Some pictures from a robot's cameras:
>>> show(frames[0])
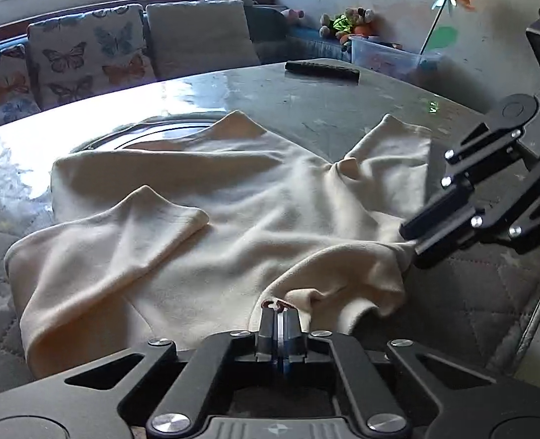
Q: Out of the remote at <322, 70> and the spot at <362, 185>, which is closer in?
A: spot at <362, 185>
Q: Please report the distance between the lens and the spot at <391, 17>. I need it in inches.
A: 69.8
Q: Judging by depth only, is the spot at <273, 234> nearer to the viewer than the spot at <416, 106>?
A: Yep
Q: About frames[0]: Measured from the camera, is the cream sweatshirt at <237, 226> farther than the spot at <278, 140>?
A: Nope
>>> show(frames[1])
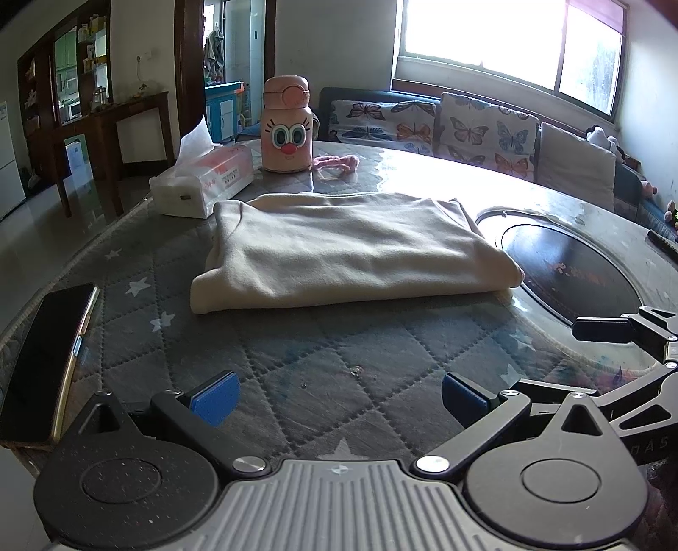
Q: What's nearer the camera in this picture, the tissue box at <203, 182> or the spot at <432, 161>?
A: tissue box at <203, 182>
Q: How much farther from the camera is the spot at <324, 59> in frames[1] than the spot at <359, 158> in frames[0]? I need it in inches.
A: 46.2
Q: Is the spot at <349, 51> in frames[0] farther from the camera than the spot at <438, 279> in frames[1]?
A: Yep
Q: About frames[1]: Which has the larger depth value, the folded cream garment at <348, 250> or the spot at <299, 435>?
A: folded cream garment at <348, 250>
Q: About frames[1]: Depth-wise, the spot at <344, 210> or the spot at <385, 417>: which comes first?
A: spot at <385, 417>
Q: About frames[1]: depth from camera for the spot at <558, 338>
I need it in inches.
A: 8.7
